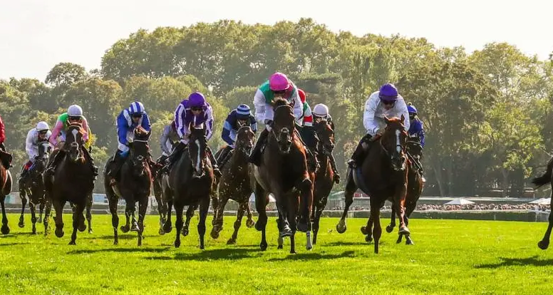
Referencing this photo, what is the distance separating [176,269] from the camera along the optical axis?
1625 centimetres

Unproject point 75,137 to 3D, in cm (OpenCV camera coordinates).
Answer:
(-421, -20, 2394)

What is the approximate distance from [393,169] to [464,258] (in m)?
2.76

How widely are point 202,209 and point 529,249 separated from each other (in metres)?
6.25

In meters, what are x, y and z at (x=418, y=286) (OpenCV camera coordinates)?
(1.73, 1.70, 13.90)

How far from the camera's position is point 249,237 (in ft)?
87.9

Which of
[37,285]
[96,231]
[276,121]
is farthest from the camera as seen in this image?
[96,231]

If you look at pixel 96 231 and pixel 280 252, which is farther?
pixel 96 231

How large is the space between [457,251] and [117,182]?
8684mm

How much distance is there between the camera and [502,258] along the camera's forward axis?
1875 cm

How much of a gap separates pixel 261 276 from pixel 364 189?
21.6 feet

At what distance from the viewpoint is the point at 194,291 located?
13.4m

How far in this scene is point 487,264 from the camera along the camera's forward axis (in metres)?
17.4

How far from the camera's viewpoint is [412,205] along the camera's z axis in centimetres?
2456

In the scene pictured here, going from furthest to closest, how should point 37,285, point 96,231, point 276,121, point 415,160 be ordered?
point 96,231 > point 415,160 > point 276,121 > point 37,285

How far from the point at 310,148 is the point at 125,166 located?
5535mm

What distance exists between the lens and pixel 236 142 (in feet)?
74.0

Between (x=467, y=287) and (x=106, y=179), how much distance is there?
14.9 m

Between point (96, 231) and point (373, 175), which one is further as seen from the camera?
point (96, 231)

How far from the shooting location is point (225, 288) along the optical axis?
45.1 feet

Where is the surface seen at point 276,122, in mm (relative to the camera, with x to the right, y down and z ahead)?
(6, -417, 19373)

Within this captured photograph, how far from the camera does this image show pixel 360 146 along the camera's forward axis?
70.0ft
